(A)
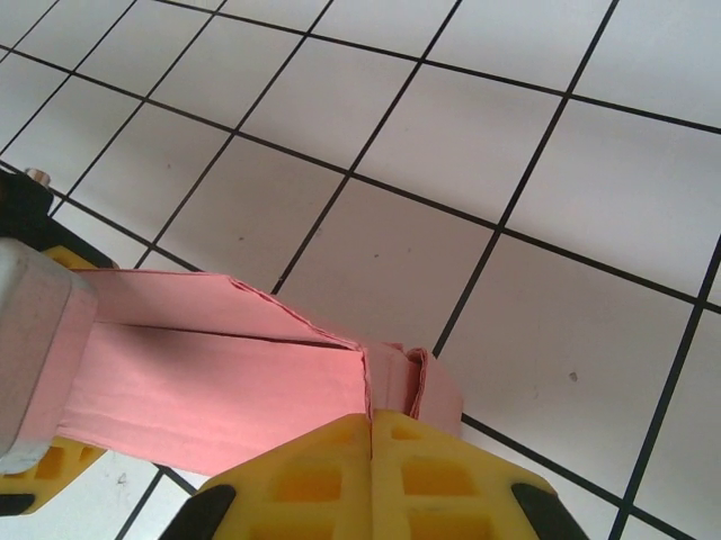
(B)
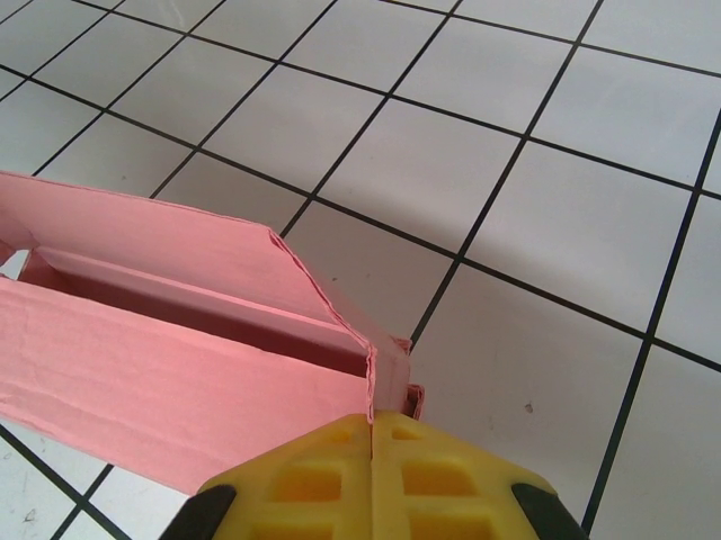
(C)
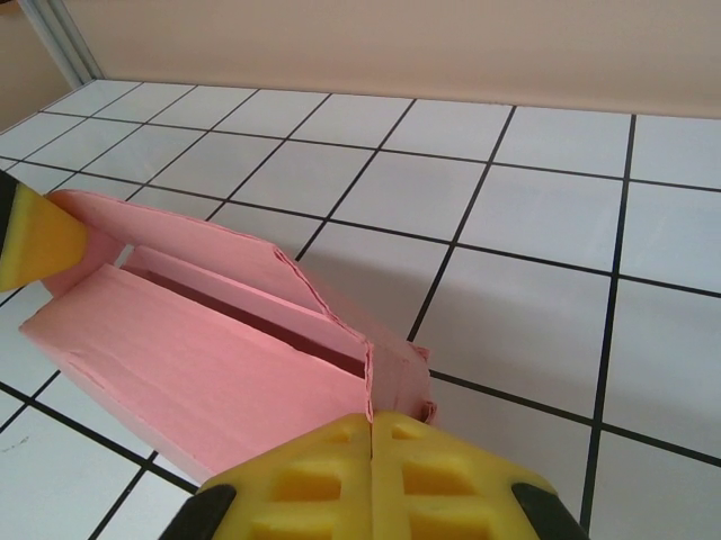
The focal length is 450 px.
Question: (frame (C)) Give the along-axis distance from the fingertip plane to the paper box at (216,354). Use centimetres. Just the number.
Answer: 4.7

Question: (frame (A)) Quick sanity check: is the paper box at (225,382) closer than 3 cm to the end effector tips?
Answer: no

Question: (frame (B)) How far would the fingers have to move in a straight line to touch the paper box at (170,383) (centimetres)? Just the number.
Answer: 6.5

